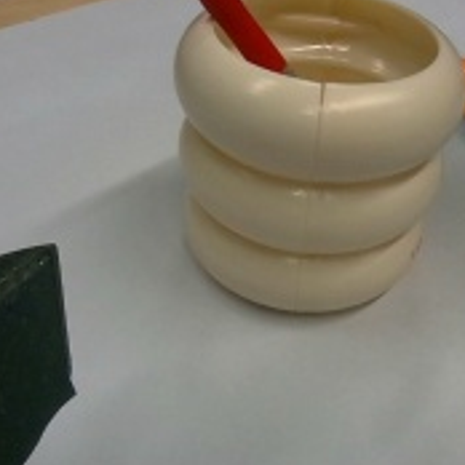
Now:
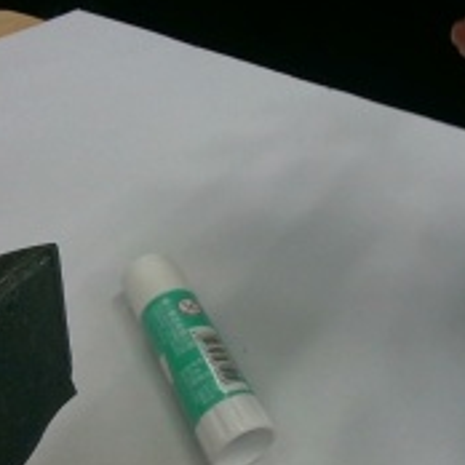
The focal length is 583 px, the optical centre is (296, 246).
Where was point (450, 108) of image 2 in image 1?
out of view
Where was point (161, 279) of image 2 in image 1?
out of view
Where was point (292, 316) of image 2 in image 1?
out of view
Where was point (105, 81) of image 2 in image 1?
out of view
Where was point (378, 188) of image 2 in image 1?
out of view
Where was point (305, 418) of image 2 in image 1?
out of view
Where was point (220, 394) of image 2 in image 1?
out of view
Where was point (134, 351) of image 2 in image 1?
out of view
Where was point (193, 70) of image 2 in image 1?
out of view
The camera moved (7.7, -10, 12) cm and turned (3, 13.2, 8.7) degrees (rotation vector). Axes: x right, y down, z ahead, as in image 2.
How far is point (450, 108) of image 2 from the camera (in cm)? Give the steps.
In image 1: out of view, so can't triangulate
Estimated depth: about 87.8 cm
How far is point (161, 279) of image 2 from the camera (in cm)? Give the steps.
In image 1: out of view, so can't triangulate
Estimated depth: about 24.1 cm
